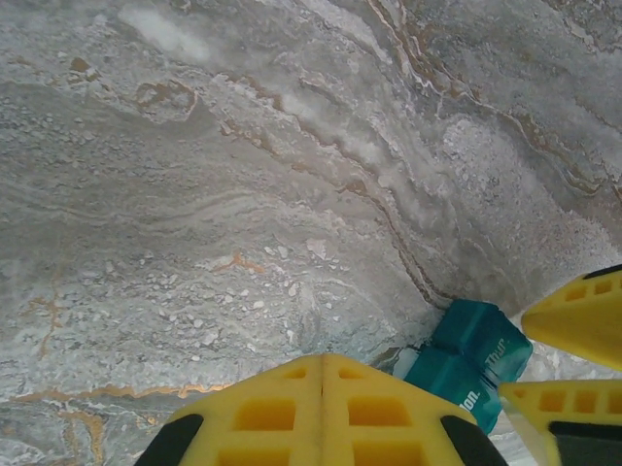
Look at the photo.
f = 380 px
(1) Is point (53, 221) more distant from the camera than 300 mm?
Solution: no
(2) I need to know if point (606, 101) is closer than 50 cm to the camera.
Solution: yes
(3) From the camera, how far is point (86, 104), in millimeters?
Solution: 135 mm
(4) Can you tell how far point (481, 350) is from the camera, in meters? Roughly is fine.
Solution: 0.17 m
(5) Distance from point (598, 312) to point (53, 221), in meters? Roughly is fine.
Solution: 0.23 m
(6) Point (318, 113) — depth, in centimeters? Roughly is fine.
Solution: 17 cm
